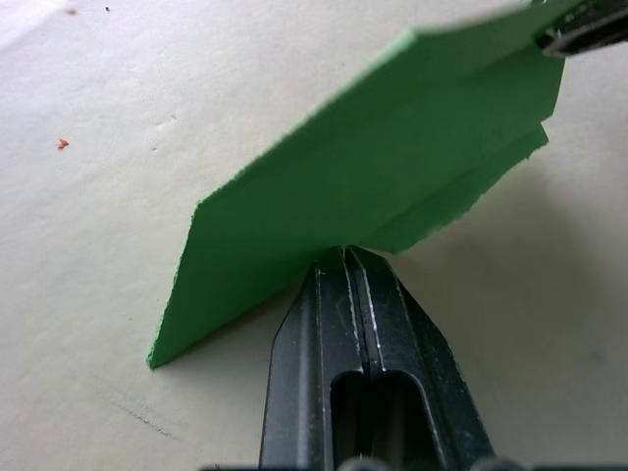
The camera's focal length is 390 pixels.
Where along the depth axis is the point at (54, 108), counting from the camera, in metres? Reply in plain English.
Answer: In camera coordinates, the point at (54, 108) has a depth of 0.134 metres.
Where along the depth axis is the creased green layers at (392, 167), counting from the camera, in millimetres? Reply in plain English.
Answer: The creased green layers at (392, 167) lies at roughly 87 millimetres from the camera.
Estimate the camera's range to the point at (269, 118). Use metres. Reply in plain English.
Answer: The estimated depth of the point at (269, 118) from the camera is 0.143 metres.
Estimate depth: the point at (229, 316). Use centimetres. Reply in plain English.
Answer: Looking through the camera, the point at (229, 316) is about 9.8 centimetres away.
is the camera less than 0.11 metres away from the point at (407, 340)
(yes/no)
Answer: Yes
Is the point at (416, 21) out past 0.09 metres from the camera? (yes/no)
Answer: Yes
